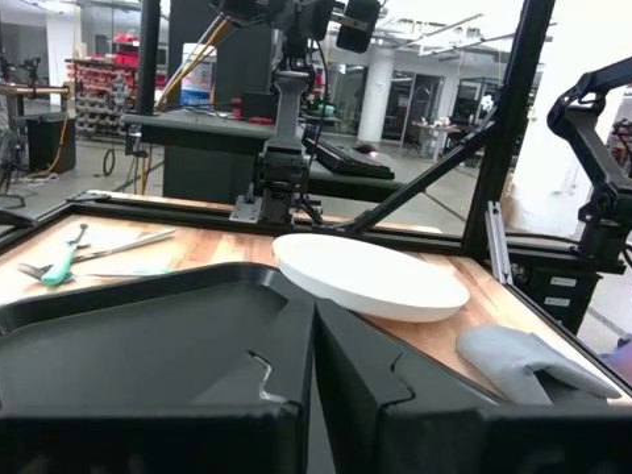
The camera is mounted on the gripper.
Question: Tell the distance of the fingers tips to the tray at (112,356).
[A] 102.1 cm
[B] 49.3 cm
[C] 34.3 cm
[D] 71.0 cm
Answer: C

